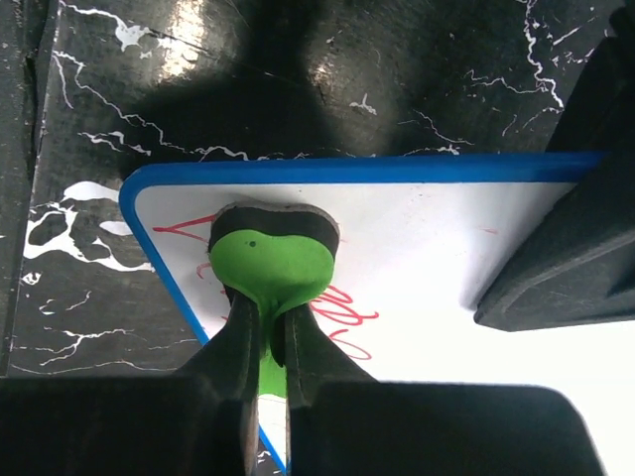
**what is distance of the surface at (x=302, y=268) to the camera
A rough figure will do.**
Close to 116 mm.

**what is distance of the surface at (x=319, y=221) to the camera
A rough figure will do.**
Close to 120 mm.

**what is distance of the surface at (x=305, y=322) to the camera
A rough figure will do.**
Close to 110 mm.

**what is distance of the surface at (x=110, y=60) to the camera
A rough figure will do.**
Close to 152 mm.

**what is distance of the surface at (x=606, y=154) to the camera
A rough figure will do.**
Close to 93 mm.

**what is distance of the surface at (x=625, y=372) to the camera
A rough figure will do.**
Close to 153 mm.

